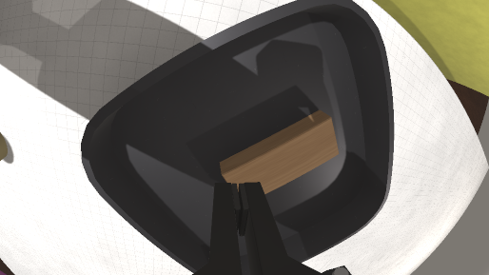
The gripper needs to line up with the tray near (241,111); what side-to-side move does that take? (Unit: cm) right: 0.7 centimeters
what's the forward distance to the tray from the fingertips along the tool axis
(Unit: cm) 5.0 centimeters
After going 2 centimeters forward, am I still short of the block? Yes or no? yes
Is it an upward or downward move in the gripper's image to point at the tray? up
Say the move that gets the fingers lined up with point (34,136). (Unit: cm) left: 15.1 centimeters, up: 1.1 centimeters
How far laterally do the gripper fingers have to travel to be aligned with the block? (Unit: cm) right: 3.2 centimeters
Would you say point (387,130) is left or right of the gripper? right
